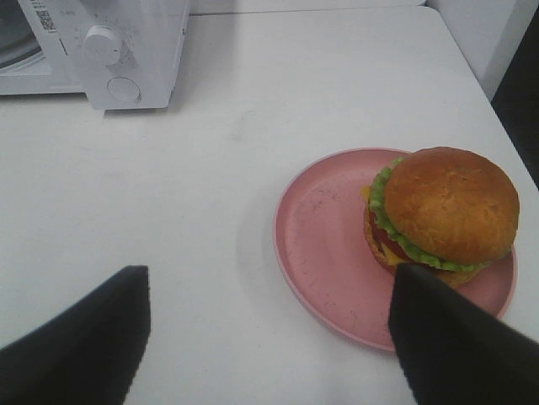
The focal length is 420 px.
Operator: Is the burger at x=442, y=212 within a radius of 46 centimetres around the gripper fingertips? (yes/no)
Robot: Yes.
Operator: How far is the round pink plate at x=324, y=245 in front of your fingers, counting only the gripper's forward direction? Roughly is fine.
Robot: 24 centimetres.
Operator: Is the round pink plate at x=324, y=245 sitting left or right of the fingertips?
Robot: Right.
